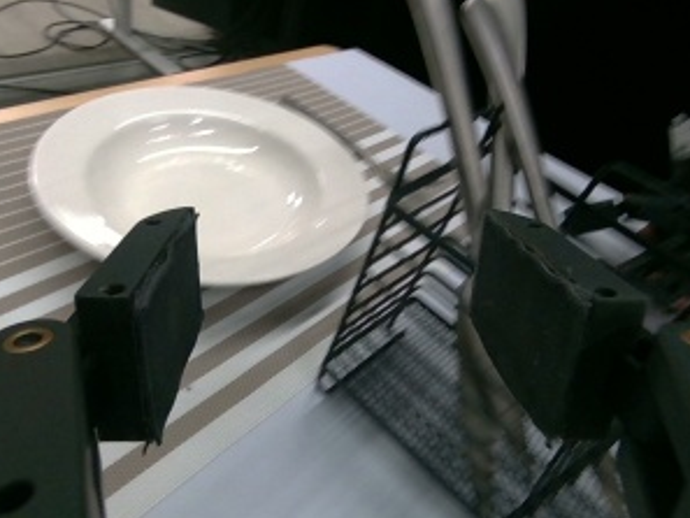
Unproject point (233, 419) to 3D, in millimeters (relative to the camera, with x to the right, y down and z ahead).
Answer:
(-54, 77, 240)

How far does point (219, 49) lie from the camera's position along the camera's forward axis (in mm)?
2061

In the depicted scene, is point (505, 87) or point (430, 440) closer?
point (505, 87)

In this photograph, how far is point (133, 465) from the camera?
0.21 meters

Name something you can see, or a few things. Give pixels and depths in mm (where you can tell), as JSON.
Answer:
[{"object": "rack", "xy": [419, 279]}, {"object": "white plate", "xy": [198, 170], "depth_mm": 360}]

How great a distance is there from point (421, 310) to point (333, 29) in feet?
5.11

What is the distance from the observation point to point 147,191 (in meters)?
0.33

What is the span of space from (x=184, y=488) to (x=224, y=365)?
0.06m

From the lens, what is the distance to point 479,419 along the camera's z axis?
0.687ft

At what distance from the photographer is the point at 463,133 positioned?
17.9 cm

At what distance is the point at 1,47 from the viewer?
66.27 inches

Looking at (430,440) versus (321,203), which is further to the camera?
(321,203)

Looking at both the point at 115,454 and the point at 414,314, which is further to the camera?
the point at 414,314

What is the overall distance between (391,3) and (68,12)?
144.0 centimetres

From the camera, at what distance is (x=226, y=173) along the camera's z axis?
36.7cm

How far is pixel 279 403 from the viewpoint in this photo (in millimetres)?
252

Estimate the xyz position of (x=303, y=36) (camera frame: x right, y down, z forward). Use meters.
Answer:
(-0.139, -0.734, 1.641)

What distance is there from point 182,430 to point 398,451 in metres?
0.10
